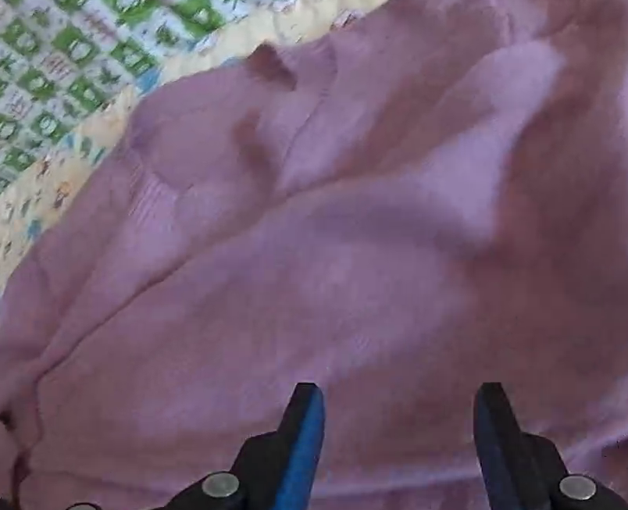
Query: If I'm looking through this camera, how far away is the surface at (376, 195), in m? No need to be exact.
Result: It's roughly 0.20 m from the lens.
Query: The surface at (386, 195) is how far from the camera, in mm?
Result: 195 mm.
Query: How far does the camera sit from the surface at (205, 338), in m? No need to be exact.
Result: Somewhere near 0.24 m.
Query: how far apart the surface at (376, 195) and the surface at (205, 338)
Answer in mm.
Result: The distance is about 112 mm.
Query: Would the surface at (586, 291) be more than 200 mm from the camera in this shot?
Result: nope
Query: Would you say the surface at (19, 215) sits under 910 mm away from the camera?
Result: yep
